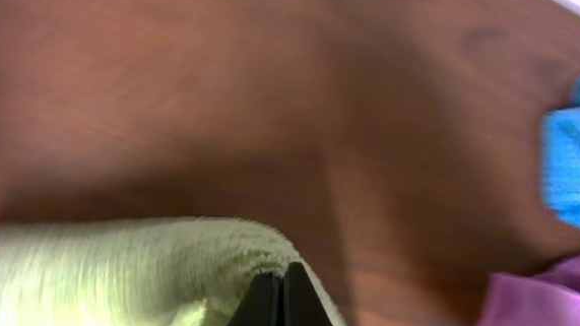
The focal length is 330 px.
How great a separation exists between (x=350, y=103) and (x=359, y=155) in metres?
0.041

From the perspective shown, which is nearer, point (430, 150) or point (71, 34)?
point (71, 34)

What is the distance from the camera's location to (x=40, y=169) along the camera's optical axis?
18.8cm

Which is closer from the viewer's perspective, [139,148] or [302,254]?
[139,148]

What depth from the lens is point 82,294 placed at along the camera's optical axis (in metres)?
0.159

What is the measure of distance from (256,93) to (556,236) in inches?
11.47

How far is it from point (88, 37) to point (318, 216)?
191 mm

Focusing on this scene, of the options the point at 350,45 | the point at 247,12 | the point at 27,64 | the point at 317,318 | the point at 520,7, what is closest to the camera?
the point at 317,318

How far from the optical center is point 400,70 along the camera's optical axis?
0.888ft

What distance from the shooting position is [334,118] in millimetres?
248

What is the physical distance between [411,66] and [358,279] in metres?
0.175

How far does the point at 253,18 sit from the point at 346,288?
205mm

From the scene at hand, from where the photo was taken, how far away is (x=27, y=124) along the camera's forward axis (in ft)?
0.619

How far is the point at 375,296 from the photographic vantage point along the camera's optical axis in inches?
9.44

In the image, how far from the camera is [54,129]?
0.192 m

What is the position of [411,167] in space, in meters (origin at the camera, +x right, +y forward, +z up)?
(0.096, 0.262, -0.003)

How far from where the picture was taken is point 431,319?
0.251 m

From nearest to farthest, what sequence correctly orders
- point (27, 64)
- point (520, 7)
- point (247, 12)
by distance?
point (27, 64) < point (247, 12) < point (520, 7)

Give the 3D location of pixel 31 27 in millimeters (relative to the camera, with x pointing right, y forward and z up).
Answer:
(-158, 196, 83)

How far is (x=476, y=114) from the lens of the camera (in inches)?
11.34

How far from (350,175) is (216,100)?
110 mm

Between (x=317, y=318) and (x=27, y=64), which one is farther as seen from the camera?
(x=27, y=64)

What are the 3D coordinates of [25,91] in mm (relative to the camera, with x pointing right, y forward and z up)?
(-158, 190, 42)
